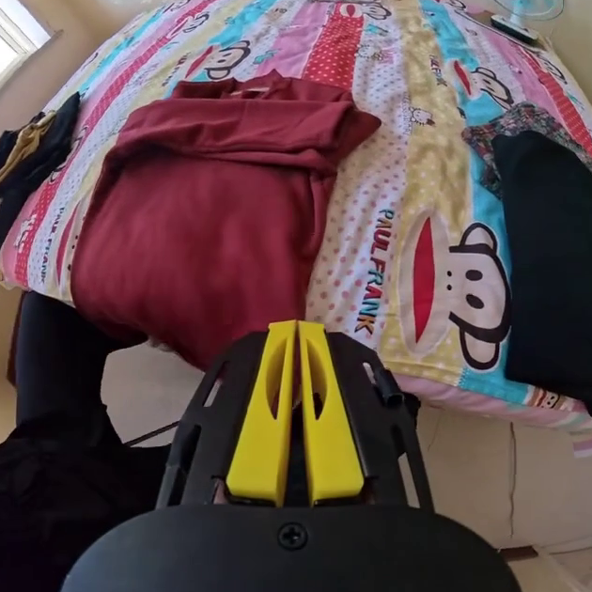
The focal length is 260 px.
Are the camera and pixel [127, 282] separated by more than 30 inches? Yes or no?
no
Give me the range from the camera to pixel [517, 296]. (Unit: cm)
27.8 centimetres
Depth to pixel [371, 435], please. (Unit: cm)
6.6 centimetres
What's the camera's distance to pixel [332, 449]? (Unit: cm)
6.3 centimetres
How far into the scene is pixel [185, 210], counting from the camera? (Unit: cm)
37.7 centimetres
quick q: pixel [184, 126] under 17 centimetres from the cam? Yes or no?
no
